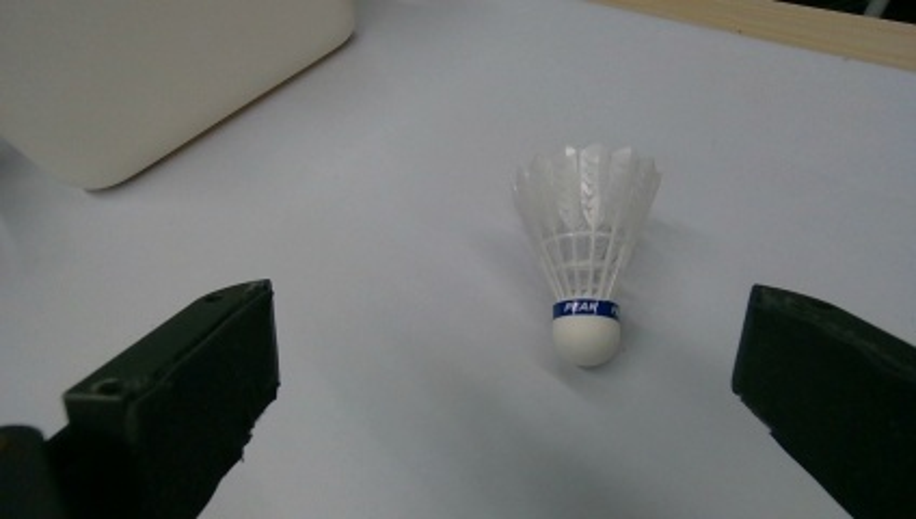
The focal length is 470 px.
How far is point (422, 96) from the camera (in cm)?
31.2
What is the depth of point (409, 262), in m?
0.229
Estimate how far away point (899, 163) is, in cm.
21.4
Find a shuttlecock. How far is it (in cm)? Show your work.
Location: (584, 260)
Endpoints: (551, 331), (596, 146)
Apparent size = √((596 - 551)² + (331 - 146)²) = 190 px
True size ≈ 7.2 cm
Depth = focal length · true size / apparent size = 470 · 7.2 / 190 = 17.8 cm
